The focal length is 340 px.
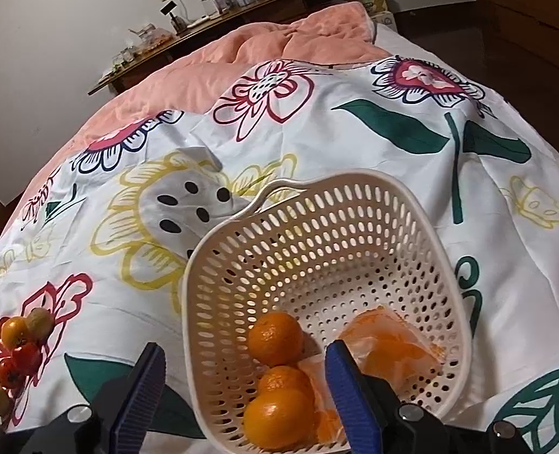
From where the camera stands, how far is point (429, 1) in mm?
2307

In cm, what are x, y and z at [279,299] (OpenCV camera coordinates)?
(0.1, 5.8, 26.7)

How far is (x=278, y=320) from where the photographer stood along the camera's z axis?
0.23m

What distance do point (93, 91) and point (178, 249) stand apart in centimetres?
265.2

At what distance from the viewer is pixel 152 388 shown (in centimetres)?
8.9

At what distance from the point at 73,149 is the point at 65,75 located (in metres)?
2.08

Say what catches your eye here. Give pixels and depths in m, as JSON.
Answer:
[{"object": "cream perforated basket", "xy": [357, 240], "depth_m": 0.249}]

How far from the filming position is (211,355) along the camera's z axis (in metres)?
0.21

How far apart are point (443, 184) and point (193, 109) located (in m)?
0.60

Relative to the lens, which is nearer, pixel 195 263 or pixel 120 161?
pixel 195 263

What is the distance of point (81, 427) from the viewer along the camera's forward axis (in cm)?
5.8

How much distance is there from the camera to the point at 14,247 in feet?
1.92

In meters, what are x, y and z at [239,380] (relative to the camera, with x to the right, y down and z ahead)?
(-0.027, 0.107, 0.218)

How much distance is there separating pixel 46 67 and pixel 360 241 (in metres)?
3.33

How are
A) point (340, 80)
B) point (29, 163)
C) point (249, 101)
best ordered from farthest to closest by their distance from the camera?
point (29, 163), point (249, 101), point (340, 80)

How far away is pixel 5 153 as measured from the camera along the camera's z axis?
2721 mm

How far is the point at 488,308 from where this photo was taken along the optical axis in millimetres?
183

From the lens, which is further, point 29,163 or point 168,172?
point 29,163
